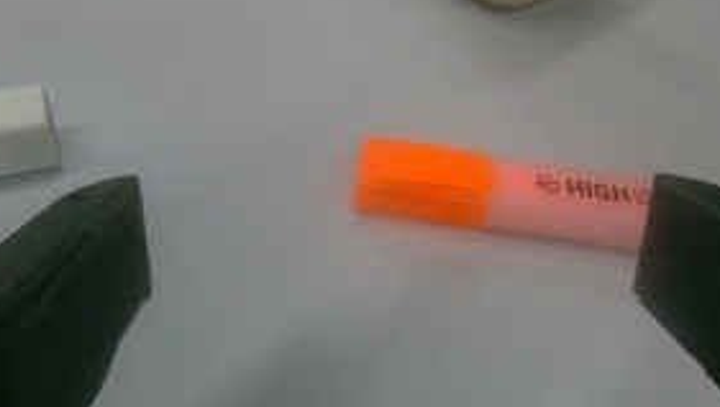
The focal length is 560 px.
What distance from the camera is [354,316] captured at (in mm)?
153

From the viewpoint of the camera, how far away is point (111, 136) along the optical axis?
0.180 meters

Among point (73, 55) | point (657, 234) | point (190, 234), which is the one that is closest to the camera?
point (657, 234)

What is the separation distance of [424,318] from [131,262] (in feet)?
0.295

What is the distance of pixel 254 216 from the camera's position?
16.8 centimetres

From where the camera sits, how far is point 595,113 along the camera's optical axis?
21.9cm

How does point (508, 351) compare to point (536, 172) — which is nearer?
point (508, 351)

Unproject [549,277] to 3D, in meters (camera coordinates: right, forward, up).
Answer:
(0.056, 0.168, -0.022)

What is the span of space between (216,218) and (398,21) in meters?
0.128

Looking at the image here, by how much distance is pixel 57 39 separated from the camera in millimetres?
206

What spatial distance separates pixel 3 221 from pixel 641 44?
0.262m

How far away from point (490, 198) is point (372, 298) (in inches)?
1.82

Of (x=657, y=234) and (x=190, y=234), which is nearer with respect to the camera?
(x=657, y=234)

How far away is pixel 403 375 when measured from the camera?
144 millimetres

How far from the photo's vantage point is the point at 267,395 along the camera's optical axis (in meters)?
0.137

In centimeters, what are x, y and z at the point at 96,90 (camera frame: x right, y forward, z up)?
(-9.4, 19.2, 4.0)

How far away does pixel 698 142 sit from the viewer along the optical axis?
21.5cm

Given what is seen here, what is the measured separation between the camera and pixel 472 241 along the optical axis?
17.3 centimetres

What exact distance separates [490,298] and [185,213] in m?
0.092

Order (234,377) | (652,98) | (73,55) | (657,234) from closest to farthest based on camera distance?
(657,234) < (234,377) < (73,55) < (652,98)

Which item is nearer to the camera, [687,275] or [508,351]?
[687,275]

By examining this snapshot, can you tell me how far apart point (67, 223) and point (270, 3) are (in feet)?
0.612

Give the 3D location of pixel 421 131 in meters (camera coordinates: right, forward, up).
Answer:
(0.022, 0.199, 0.026)
